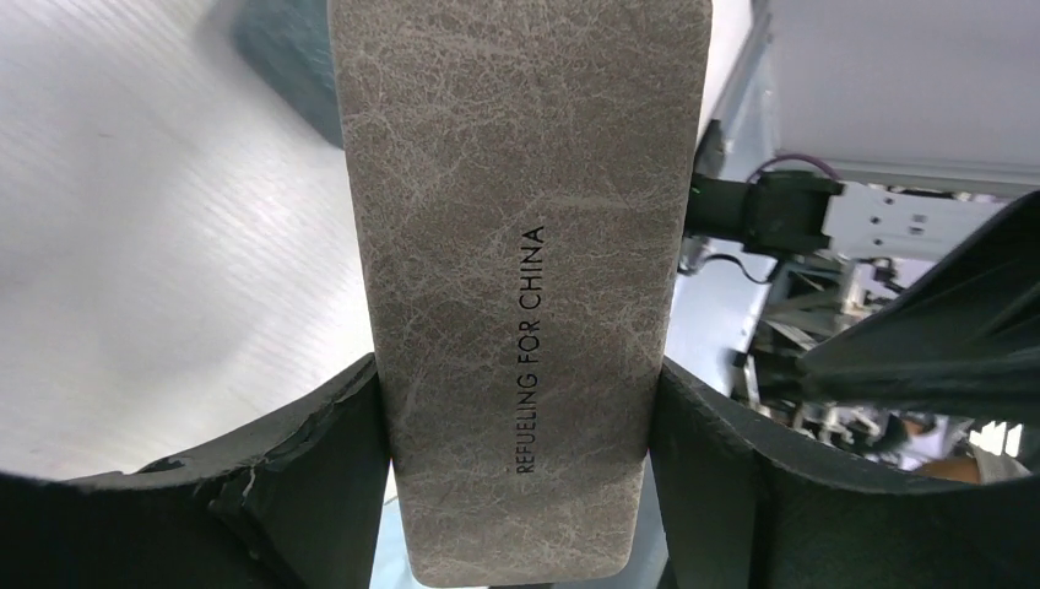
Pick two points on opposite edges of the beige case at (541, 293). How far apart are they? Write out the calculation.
True span ≈ 6.3 cm
Edge pixels: (367, 293), (671, 293)
Apparent span = 671 − 367 = 304 px
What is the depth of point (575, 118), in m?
0.094
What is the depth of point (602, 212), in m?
0.102
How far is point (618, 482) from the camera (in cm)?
13.1
